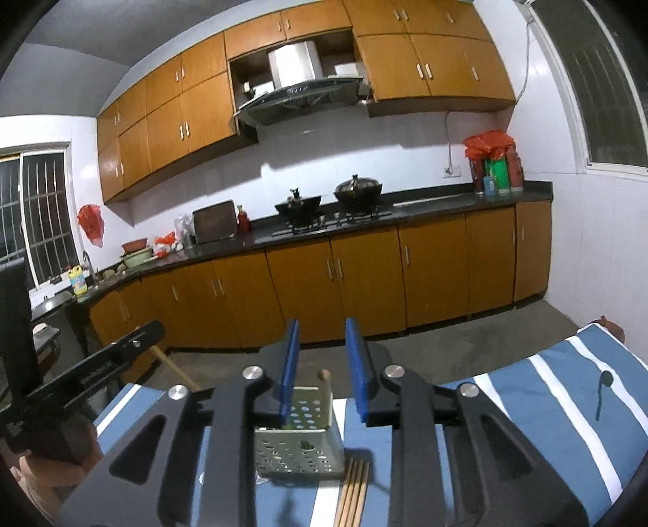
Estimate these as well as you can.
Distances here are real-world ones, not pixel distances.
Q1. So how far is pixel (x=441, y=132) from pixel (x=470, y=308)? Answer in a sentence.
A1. It comes to 1.35 m.

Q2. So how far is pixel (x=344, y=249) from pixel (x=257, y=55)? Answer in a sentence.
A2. It comes to 1.57 m.

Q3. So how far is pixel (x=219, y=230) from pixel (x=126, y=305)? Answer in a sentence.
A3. It comes to 1.01 m.

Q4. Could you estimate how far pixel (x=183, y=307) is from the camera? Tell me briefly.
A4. 1.64 m from the camera.

